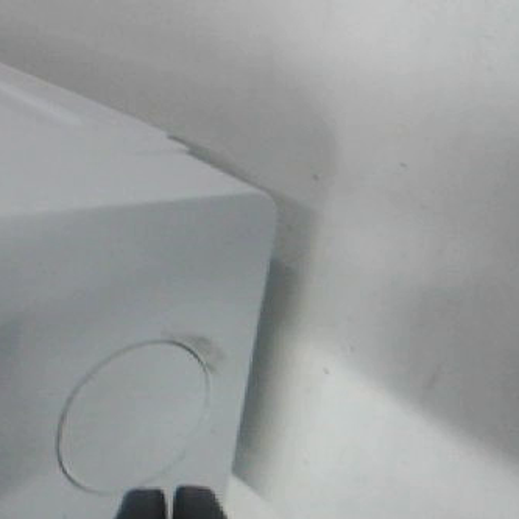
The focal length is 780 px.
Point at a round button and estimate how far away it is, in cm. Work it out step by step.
Location: (133, 415)
Edge pixels: (71, 480), (194, 357)
Apparent size = sqrt((194 - 71)^2 + (480 - 357)^2) = 174 px
Actual size ≈ 3.5 cm
Depth = focal length * actual size / apparent size = 780 * 3.5 / 174 = 15.7 cm
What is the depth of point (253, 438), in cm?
19.9
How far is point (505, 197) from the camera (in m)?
0.130
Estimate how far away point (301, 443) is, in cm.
18.4
